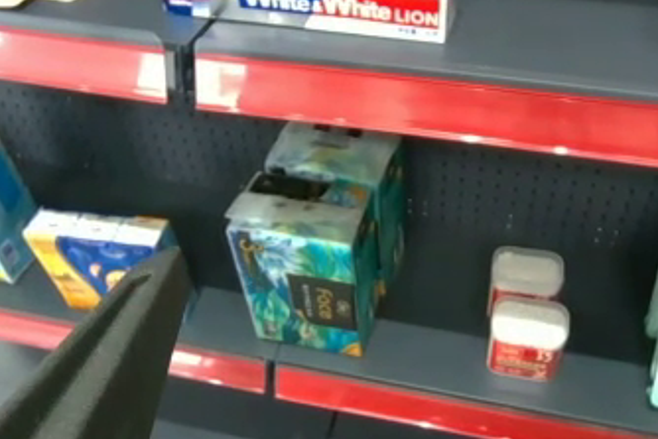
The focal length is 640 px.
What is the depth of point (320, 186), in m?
0.66
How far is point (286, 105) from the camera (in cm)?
45.5
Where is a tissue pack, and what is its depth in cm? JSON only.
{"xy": [300, 219], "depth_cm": 62.3}
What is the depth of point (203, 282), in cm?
80.5
